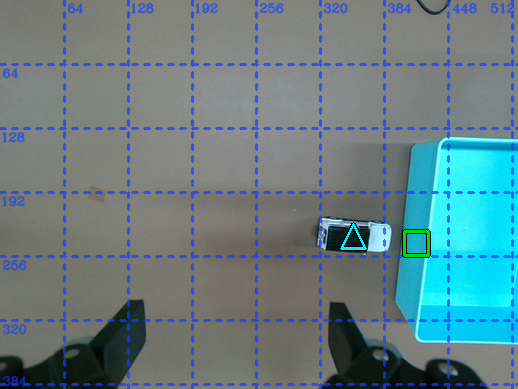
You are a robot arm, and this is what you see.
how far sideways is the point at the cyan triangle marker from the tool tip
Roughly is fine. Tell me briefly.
Estimate: 17 cm right.
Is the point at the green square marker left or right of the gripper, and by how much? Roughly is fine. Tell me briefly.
About 26 cm right.
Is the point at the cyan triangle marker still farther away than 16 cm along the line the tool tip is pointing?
yes
